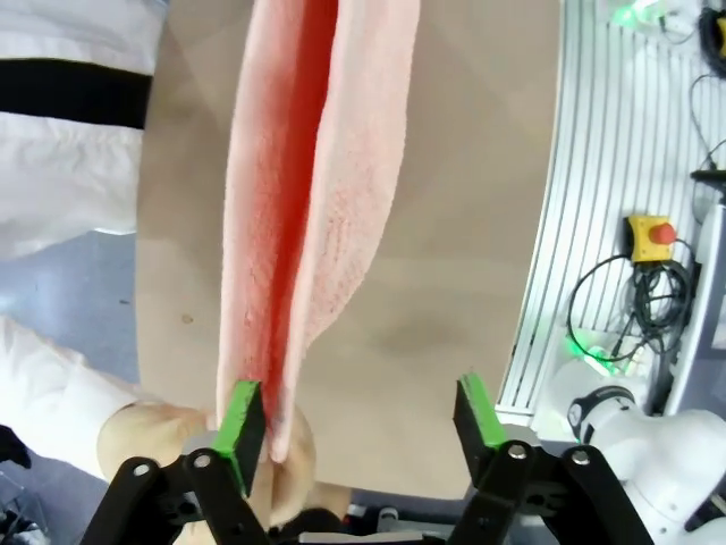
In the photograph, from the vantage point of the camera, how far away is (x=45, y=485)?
1.96 meters

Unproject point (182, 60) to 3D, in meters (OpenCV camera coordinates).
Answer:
(-0.271, -0.329, 0.520)

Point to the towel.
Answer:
(329, 170)

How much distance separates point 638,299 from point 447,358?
406 mm

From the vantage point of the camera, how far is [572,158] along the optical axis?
633 mm

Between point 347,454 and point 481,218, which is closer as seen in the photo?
point 481,218

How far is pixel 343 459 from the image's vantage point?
2.098 ft

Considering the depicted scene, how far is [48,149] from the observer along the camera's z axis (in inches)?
14.86

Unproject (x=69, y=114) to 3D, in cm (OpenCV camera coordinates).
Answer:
(-36.5, -20.6, 39.2)

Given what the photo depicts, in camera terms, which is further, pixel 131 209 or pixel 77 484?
pixel 77 484

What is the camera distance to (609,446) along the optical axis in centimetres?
48.5

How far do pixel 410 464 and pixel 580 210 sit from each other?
52.7 centimetres

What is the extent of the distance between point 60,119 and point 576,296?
2.798 ft

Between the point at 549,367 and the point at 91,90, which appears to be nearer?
the point at 91,90

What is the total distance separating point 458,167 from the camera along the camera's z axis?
52.7cm

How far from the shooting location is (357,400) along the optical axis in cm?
61.3

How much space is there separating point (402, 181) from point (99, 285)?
63.88 inches

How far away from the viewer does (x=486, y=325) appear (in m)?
0.57
